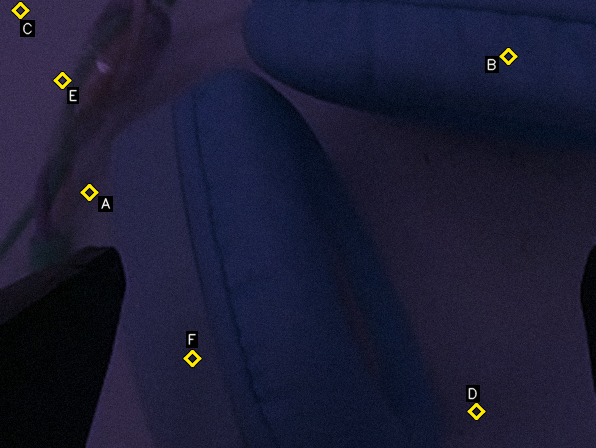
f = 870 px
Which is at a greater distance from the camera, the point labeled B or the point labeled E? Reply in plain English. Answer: The point labeled E sits farther back.
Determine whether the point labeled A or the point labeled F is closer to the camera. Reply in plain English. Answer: The point labeled F, it seems.
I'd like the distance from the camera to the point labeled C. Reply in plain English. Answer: Looks like 27.8 cm.
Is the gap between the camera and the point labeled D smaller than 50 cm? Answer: Yep.
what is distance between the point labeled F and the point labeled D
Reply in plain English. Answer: approx 10.1 cm
